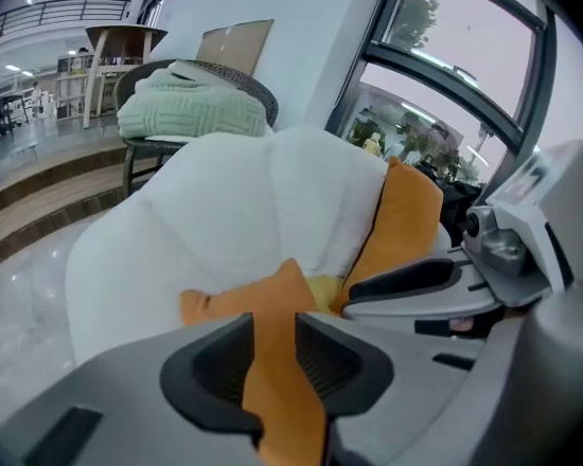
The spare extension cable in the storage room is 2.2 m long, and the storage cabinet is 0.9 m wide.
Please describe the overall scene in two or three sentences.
A robotic gripper is positioned in front of a large white cushioned seat with orange cushions, and another robotic arm is visible on the right. Behind the seat are a dark woven chair holding a pale green textile, a raised floor with wooden steps, and a round table. Large dark-framed windows stand on the right side of the bright interior.

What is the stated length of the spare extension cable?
2.2 m

Quick one: depth of the point at (x=244, y=270) in centimeters?
27.6

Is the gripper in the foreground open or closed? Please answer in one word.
Open

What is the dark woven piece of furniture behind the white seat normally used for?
It is a chair, which is normally used for sitting.

